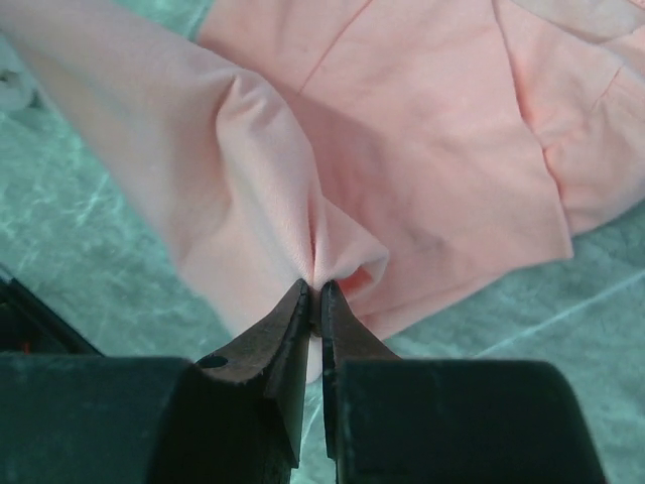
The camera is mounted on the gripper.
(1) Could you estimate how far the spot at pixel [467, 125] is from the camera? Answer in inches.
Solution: 8.0in
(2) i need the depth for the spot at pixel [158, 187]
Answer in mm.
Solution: 203mm
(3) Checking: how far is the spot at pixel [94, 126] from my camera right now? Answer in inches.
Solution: 7.9in
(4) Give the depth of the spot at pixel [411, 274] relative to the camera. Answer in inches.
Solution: 9.6in
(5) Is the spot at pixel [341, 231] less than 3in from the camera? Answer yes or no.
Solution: no
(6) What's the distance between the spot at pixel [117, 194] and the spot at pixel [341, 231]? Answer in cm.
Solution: 25.7cm
